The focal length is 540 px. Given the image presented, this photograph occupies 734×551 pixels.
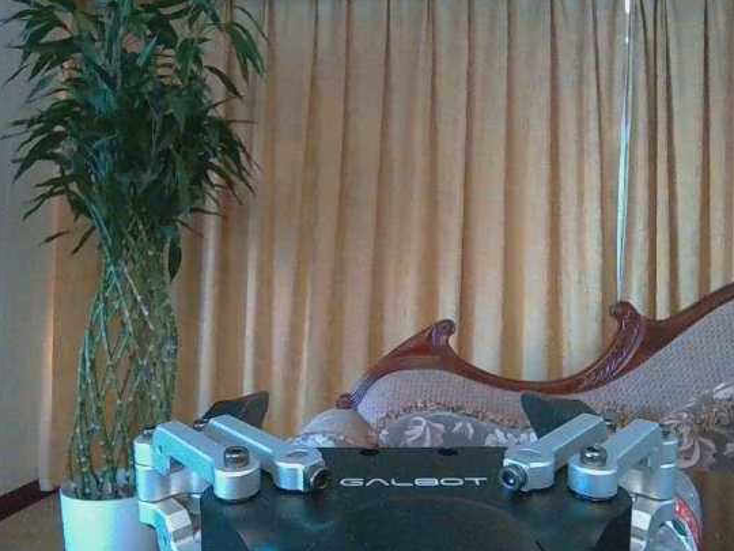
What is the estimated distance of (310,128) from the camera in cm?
231.3

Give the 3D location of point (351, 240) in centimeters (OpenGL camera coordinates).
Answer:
(-6.5, 15.0, -227.8)

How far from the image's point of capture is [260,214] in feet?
7.63

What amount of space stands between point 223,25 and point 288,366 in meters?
1.35

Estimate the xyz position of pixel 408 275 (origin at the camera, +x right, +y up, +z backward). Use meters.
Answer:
(0.175, 0.000, -2.239)

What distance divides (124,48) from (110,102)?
23.4cm

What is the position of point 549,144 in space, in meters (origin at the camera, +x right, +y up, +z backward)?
(0.753, 0.537, -2.188)

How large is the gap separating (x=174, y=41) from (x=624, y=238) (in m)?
1.82

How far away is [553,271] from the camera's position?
2165mm

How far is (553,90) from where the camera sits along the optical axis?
2196 mm

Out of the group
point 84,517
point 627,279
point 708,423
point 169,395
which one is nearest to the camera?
point 708,423

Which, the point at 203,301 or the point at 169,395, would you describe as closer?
the point at 169,395

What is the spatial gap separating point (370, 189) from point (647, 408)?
132.3 centimetres

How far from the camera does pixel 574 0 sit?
220.1 cm

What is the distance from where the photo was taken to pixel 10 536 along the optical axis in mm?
2011

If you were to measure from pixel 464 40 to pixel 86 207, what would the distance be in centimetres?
161.9

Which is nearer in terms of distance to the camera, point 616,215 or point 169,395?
point 169,395

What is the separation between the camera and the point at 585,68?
2181mm

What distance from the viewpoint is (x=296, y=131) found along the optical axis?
231.8 centimetres

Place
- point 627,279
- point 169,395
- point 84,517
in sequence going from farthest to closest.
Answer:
point 627,279, point 169,395, point 84,517

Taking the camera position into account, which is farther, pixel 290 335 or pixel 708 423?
pixel 290 335

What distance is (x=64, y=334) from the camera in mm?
2422

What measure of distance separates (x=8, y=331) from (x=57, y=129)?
977 millimetres
